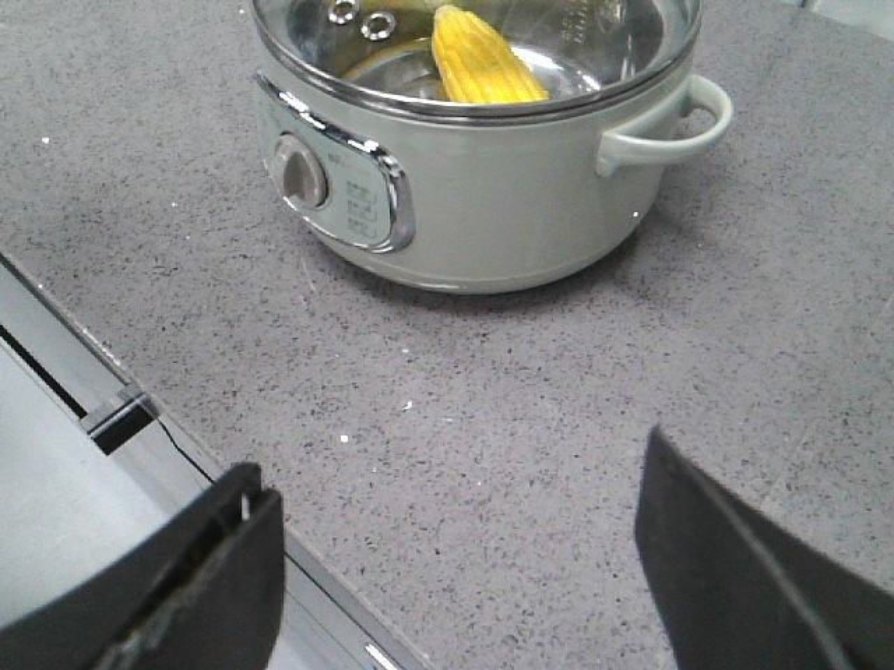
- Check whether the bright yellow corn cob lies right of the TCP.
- Yes.
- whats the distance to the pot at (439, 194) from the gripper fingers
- I estimate 0.234 metres.
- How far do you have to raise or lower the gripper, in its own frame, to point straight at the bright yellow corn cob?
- Offset is 0.066 metres up.
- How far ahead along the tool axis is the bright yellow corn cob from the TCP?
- 0.333 metres forward.
